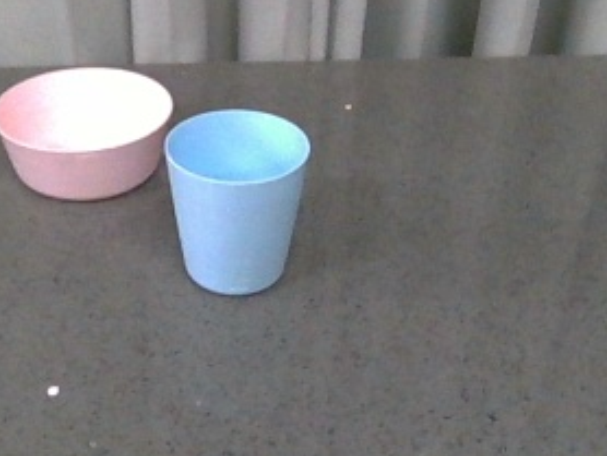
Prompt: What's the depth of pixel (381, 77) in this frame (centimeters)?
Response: It's 73.3 centimeters away.

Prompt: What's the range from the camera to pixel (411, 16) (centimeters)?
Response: The depth is 76.4 centimeters.

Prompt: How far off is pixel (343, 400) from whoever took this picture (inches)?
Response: The camera is 16.7 inches from pixel (343, 400).

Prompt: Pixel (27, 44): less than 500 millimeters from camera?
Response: no

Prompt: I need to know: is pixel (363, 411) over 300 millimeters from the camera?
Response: yes

